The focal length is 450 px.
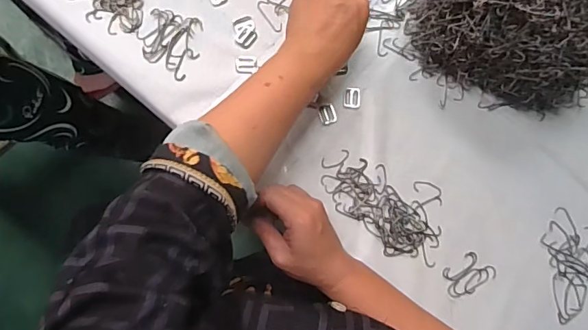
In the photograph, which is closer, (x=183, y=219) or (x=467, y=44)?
(x=183, y=219)

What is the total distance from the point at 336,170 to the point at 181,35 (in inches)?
8.90

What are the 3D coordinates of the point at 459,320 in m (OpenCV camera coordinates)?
(0.175, 0.164, 0.478)

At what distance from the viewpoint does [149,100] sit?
19.18 inches

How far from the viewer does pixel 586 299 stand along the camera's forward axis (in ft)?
1.64

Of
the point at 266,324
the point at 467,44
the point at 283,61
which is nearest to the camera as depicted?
the point at 266,324

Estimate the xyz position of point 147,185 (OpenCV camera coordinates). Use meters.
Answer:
(-0.102, 0.015, 0.317)

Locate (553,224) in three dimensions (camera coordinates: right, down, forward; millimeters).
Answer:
(292, 68, 511)

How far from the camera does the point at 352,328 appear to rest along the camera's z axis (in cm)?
34.6

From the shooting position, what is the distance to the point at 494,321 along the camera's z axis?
48.2 centimetres

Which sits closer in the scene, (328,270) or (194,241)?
(194,241)

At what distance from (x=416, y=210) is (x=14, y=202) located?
1.23 metres

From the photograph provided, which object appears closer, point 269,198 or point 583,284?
point 269,198

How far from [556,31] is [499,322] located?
0.990 ft

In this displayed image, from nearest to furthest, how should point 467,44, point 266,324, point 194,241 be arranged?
point 194,241, point 266,324, point 467,44

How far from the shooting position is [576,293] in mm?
499

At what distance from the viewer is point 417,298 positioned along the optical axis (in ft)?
1.57

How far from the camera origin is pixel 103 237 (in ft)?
0.96

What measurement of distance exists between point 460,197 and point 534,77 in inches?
5.76

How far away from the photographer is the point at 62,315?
246mm

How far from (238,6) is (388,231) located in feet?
0.98

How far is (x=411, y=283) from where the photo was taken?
0.48 m

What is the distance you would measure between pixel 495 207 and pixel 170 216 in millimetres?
370
